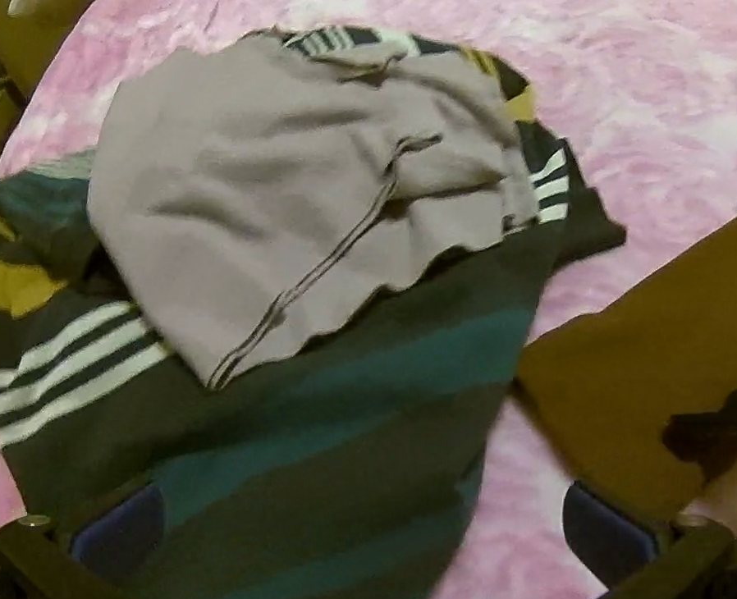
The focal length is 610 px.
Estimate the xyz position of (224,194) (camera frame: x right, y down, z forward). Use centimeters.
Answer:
(-6.4, -4.7, 26.4)

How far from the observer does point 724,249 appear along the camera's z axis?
0.296 meters

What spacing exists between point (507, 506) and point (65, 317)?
0.217 meters

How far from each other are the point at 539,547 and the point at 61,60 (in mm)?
569

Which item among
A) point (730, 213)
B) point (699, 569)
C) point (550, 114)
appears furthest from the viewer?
point (550, 114)

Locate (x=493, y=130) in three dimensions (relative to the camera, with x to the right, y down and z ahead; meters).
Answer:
(0.066, -0.089, 0.310)

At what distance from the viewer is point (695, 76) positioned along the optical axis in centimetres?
39.7

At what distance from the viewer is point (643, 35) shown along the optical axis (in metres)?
0.432

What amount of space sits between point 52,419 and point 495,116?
0.866 ft

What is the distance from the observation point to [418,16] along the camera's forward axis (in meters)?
0.481

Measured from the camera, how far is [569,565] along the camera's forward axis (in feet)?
0.723

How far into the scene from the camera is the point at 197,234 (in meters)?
0.260

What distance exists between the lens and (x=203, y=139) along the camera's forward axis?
10.67 inches

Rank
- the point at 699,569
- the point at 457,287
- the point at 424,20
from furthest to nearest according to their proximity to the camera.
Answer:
the point at 424,20 > the point at 457,287 > the point at 699,569

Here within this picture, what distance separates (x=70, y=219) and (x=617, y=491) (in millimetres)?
301

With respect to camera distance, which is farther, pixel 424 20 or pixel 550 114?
pixel 424 20

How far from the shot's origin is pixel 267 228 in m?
0.268

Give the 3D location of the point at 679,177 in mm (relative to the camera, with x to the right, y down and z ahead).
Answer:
(192, -78, 340)

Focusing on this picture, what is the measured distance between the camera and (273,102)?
11.19 inches

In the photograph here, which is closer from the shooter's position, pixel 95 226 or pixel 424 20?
pixel 95 226

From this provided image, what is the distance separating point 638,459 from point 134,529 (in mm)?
207

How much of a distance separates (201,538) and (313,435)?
5.9cm
